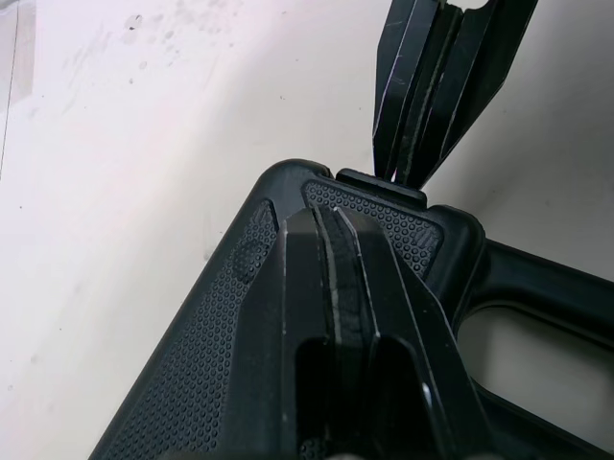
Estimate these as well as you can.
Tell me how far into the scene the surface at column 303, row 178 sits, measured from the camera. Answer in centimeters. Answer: 11.5
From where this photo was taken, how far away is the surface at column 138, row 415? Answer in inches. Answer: 3.9
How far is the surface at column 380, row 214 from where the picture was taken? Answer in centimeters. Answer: 10.3
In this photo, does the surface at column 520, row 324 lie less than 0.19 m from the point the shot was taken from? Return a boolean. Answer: True
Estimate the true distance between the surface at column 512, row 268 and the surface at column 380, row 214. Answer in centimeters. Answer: 3.8
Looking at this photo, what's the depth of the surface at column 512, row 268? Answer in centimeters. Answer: 10.0
